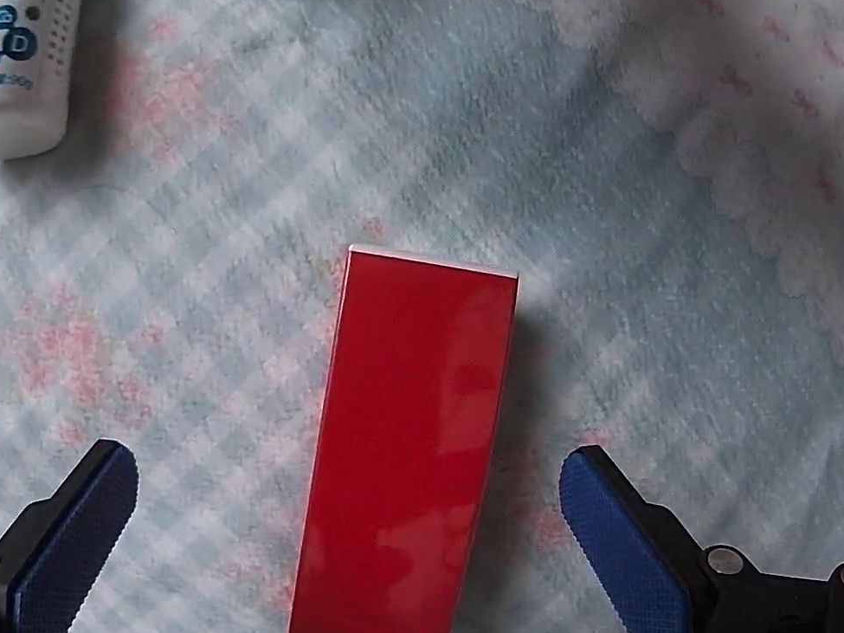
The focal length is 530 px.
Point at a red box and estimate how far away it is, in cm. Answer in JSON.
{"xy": [410, 404], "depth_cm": 11.9}
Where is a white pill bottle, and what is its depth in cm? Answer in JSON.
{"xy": [6, 61], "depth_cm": 12.4}
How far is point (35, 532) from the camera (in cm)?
7.4
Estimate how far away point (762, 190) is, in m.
0.155
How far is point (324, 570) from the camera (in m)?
0.117
